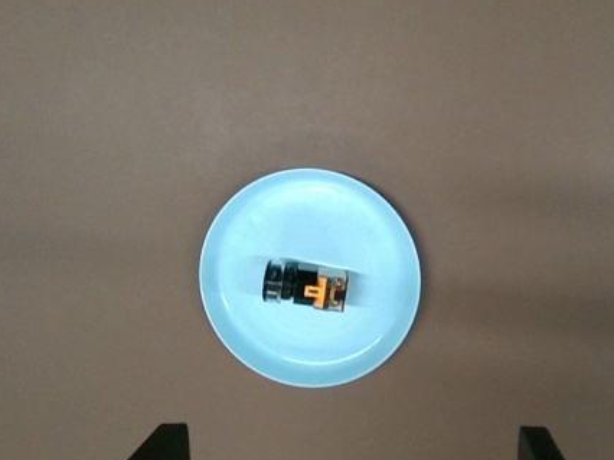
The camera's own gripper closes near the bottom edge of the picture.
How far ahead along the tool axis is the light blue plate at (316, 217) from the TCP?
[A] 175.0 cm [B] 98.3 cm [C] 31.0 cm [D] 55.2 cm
[C] 31.0 cm
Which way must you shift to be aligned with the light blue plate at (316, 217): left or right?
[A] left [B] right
[A] left
